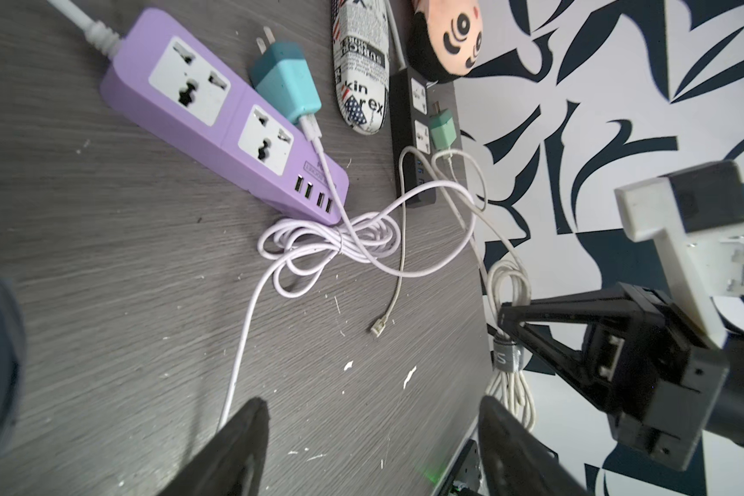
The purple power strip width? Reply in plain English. Probably around 5 centimeters.
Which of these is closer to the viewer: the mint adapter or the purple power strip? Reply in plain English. The purple power strip is closer to the camera.
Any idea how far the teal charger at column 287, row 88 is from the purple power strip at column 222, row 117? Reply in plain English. 5 centimeters or so.
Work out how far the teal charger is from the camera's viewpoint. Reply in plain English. Estimated at 20 centimeters.
